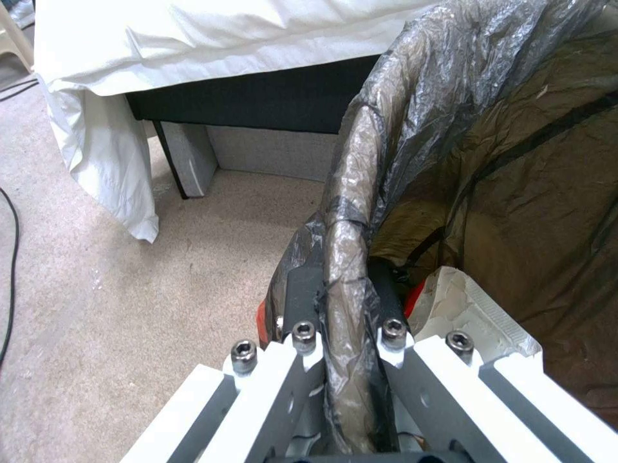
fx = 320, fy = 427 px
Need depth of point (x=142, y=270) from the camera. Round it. 66cm
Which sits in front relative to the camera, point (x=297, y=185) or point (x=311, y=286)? point (x=311, y=286)
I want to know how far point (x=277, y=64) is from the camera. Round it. 44cm
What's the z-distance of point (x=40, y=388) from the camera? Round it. 53cm
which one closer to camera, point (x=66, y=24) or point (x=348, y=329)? point (x=348, y=329)
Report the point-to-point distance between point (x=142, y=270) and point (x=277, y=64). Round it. 44cm
